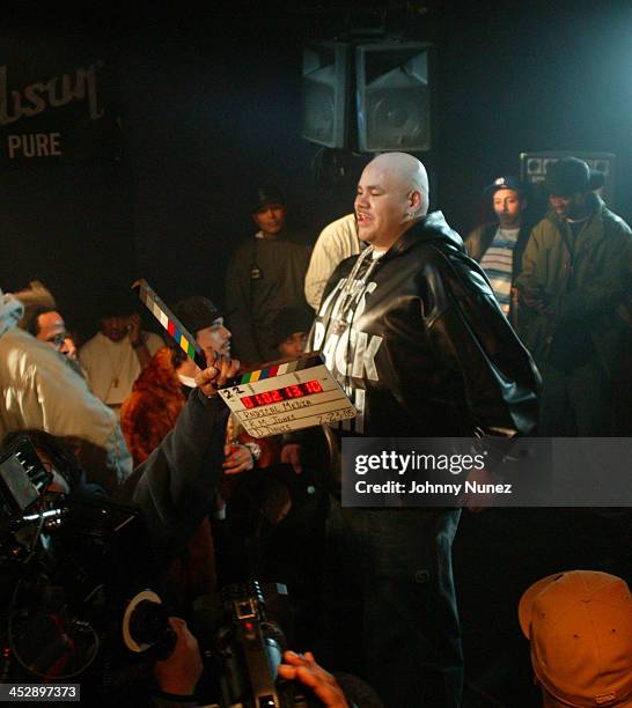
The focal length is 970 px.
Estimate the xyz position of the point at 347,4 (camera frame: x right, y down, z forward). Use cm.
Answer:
(10, -111, 308)

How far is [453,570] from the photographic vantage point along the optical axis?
306cm

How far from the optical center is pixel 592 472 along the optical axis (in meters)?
3.08

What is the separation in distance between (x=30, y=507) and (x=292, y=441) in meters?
1.13

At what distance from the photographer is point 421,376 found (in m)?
2.90

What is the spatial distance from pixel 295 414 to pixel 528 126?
1173 millimetres

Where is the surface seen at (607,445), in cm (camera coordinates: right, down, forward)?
(93, 29, 310)

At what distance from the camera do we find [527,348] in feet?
9.96

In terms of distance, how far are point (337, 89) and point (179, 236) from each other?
70cm

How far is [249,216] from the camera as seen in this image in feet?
10.5

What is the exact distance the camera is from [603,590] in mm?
2439

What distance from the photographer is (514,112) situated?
3.04m

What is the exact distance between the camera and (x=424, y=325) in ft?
9.47

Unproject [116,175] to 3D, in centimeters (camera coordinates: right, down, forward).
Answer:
(-66, -59, 320)

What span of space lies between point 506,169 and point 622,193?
0.37 meters

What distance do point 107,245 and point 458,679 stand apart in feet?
5.92

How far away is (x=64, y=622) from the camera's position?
1.94 meters

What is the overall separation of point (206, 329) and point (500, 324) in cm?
96
